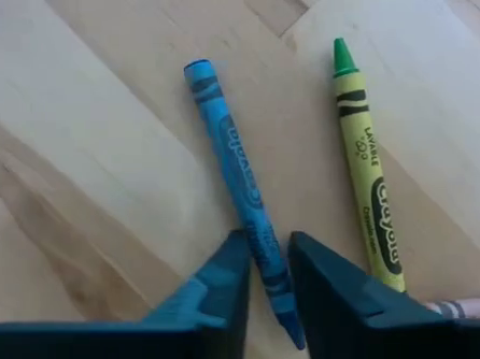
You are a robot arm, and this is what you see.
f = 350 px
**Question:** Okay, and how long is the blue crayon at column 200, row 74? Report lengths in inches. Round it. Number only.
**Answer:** 3

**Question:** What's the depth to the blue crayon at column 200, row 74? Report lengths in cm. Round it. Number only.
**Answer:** 10

